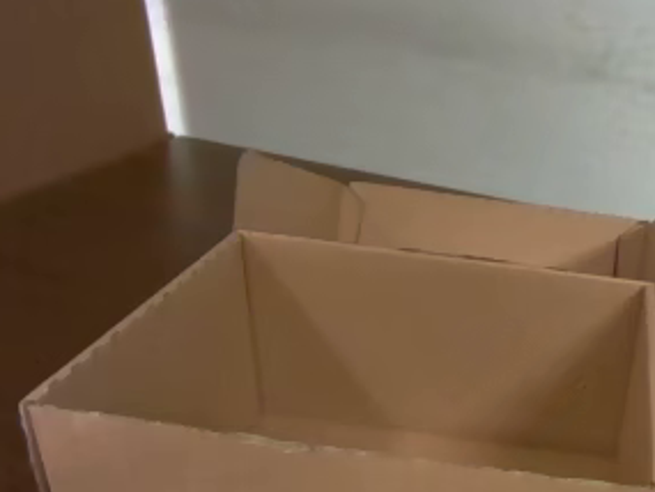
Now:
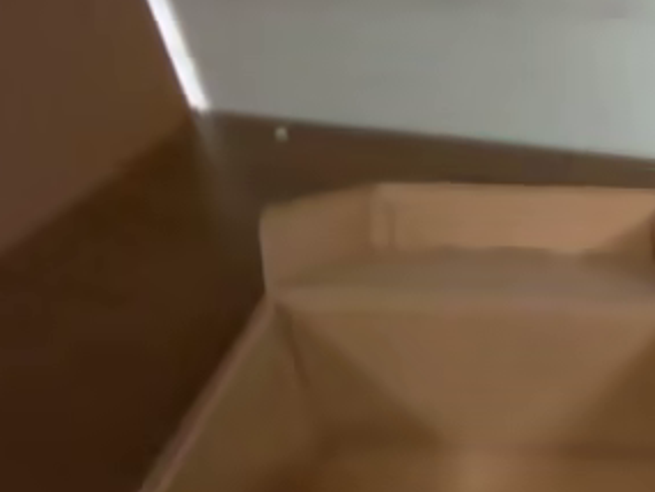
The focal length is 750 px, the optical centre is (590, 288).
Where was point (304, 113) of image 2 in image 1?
[274, 147]
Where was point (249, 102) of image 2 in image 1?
[223, 133]
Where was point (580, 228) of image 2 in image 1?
[544, 243]
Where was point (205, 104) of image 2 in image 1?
[182, 131]
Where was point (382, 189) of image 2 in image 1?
[355, 184]
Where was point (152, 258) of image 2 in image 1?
[100, 241]
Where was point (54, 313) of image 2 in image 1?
out of view
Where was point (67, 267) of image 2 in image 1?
[6, 239]
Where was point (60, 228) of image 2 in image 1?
[6, 207]
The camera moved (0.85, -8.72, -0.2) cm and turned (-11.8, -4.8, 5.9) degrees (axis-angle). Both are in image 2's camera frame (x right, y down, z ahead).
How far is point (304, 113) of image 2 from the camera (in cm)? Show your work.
Same point in image 1: (274, 147)
Lens distortion: small
Corrected for the turn = (274, 147) rotated by (11.8, 4.8, -5.9) degrees = (309, 18)
Disparity in y = 18 - 113 = -95 px
Pixels from centre = 18 - 288 = -270 px
Depth = (focal length * move down - pixels from centre * move ahead) / disparity = (750 * (-8.72) - (-270) * (-0.2)) / (-95) = (-6540 - 54) / (-95) = -6594 / (-95) = 69.4 cm
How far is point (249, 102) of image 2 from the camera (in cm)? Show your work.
Same point in image 1: (223, 133)
Lens distortion: small
Corrected for the turn = (223, 133) rotated by (11.8, 4.8, -5.9) degrees = (257, 10)
Disparity in y = 10 - 102 = -92 px
Pixels from centre = 10 - 288 = -278 px
Depth = (focal length * move down - pixels from centre * move ahead) / disparity = (750 * (-8.72) - (-278) * (-0.2)) / (-92) = (-6540 - 55.6) / (-92) = -6595.6 / (-92) = 71.7 cm
